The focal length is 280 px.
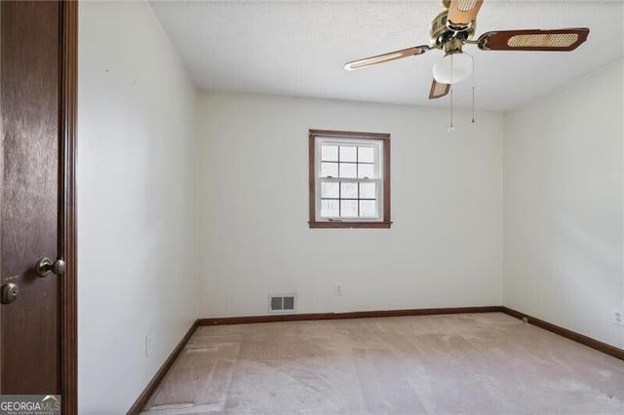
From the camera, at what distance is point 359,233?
330 cm

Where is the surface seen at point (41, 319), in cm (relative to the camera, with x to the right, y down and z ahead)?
(-93, 38, 97)

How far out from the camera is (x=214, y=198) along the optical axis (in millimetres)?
3068

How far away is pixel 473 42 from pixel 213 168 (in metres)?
2.54

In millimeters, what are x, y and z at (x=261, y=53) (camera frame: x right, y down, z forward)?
(-409, -1258, 2295)

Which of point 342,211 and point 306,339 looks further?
point 342,211

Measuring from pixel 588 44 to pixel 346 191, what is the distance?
234cm

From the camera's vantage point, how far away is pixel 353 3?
1737mm

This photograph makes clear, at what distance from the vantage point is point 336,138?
3.32 meters

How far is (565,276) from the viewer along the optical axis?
9.27 ft

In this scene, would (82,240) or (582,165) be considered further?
(582,165)

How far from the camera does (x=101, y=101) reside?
131 centimetres

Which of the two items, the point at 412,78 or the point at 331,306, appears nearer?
the point at 412,78

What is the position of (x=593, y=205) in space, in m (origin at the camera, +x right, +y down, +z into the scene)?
(2.59, -0.02, 2.59)

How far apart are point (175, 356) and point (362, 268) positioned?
203cm

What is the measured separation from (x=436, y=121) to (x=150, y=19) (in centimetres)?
306

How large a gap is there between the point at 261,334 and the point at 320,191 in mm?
1642

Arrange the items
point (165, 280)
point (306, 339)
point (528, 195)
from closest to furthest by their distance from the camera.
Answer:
point (165, 280) < point (306, 339) < point (528, 195)

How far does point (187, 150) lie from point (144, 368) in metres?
1.82

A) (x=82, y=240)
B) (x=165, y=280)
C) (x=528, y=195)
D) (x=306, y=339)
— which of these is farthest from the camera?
(x=528, y=195)

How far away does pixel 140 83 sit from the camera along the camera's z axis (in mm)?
1695

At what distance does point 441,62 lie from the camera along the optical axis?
1.42m

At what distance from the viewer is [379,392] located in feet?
6.13
